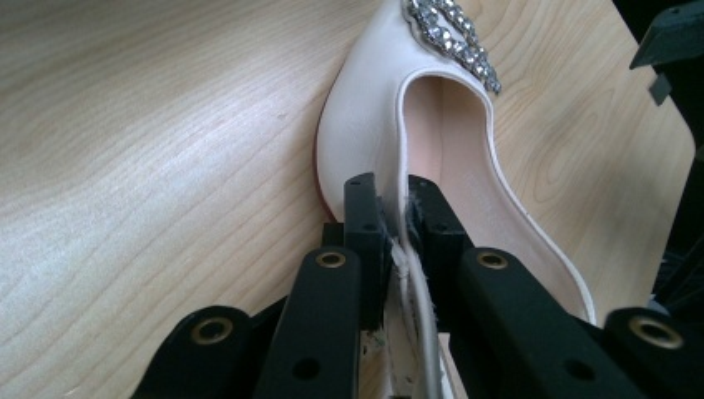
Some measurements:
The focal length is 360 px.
In terms of depth, which comes first from the camera: point (311, 34) or the shoe located at (374, 107)?
the shoe located at (374, 107)
Are the camera and point (515, 47) separated by more than 0.1 m? (Y/N)
Y
What is the distance between the camera and point (324, 93)?
0.172 m
